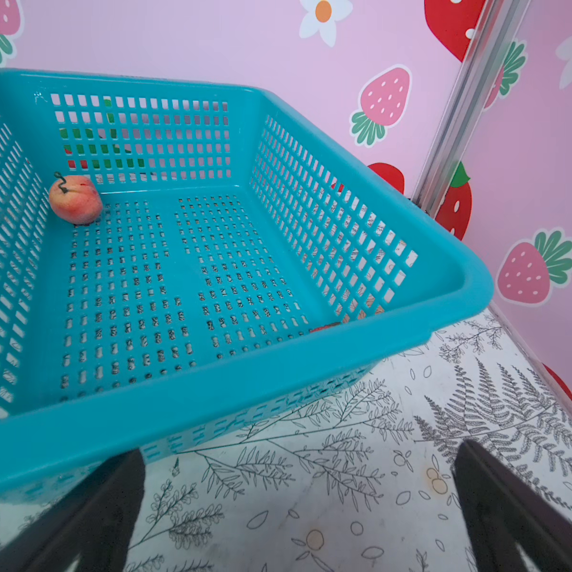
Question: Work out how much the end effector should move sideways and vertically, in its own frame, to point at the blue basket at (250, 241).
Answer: Left 0.047 meters / down 0.025 meters.

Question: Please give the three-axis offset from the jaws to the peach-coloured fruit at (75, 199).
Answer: Left 0.195 meters / up 0.020 meters / forward 0.220 meters.

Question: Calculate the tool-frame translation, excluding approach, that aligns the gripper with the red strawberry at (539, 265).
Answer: Right 0.250 meters / down 0.049 meters.

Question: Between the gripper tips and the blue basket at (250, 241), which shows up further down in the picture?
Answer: The gripper tips.

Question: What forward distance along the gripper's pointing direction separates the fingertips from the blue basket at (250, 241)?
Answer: 0.239 meters.

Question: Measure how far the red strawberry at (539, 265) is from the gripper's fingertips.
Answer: 0.347 meters.

